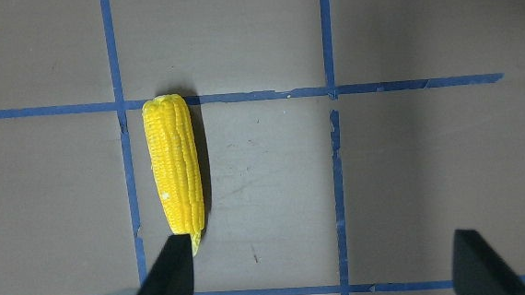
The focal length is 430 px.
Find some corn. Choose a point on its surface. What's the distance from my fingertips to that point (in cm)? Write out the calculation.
Where the fingertips would meet: at (319, 242), depth ≈ 16.0 cm
Corn: at (166, 114), depth ≈ 45.0 cm
Forward = object depth − fingertip depth = 45.0 − 16.0 = 29.0 cm
Right of the fingertips ≈ -13.9 cm
Down from the fingertips ≈ -3.1 cm
Distance = √(forward² + right² + down²) = √(29.0² + (-13.9)² + (-3.1)²) = 32.3 cm
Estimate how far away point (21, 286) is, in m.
0.535
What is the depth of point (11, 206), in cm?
51.9
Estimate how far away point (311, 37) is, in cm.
47.1
